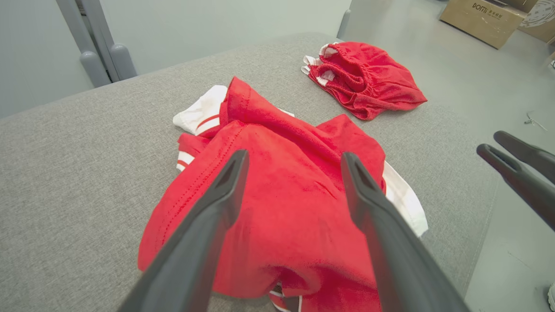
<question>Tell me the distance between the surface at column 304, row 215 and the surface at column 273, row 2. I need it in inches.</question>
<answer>Approximately 33.6 inches</answer>
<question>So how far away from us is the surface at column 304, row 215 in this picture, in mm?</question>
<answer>Approximately 143 millimeters</answer>
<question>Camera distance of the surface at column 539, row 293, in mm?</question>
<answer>Approximately 539 millimeters</answer>
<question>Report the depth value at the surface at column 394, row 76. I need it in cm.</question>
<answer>Approximately 33.3 centimeters</answer>
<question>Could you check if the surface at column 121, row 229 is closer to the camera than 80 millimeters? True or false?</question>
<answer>False</answer>
